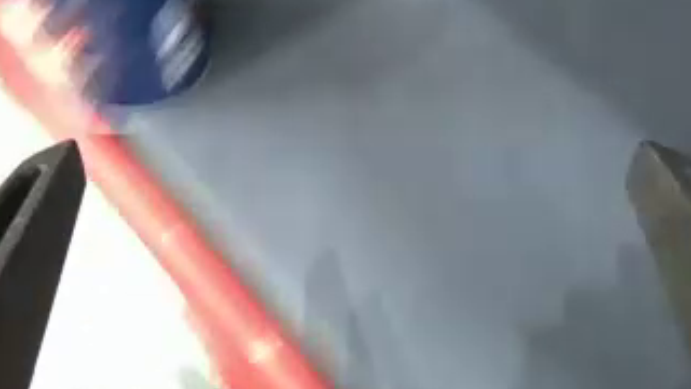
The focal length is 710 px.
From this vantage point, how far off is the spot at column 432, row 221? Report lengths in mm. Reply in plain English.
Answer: In camera coordinates, the spot at column 432, row 221 has a depth of 256 mm.
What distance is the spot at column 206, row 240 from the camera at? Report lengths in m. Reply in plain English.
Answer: The distance from the camera to the spot at column 206, row 240 is 0.255 m.
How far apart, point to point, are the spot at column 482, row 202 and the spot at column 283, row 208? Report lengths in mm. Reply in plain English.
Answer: The segment joining the spot at column 482, row 202 and the spot at column 283, row 208 has a length of 71 mm.
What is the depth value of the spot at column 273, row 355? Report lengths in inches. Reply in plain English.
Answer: In this image, the depth of the spot at column 273, row 355 is roughly 9.4 in.
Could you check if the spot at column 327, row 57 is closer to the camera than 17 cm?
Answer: no
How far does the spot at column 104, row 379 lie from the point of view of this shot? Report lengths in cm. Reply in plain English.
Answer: The spot at column 104, row 379 appears at a camera distance of 110.5 cm.
